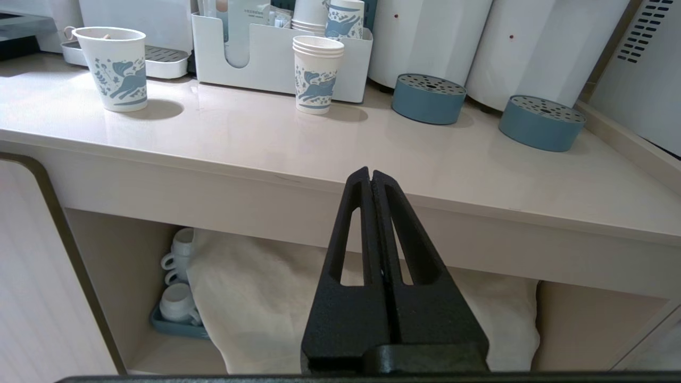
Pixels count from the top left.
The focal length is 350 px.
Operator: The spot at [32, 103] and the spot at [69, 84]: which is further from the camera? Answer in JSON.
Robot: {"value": "spot at [69, 84]"}
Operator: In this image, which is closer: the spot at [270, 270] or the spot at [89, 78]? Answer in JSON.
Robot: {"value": "spot at [89, 78]"}
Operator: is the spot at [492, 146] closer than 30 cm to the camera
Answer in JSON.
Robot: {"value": false}
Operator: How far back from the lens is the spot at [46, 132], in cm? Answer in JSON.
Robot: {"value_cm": 37.9}
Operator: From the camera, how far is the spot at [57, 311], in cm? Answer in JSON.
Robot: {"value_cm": 54.0}
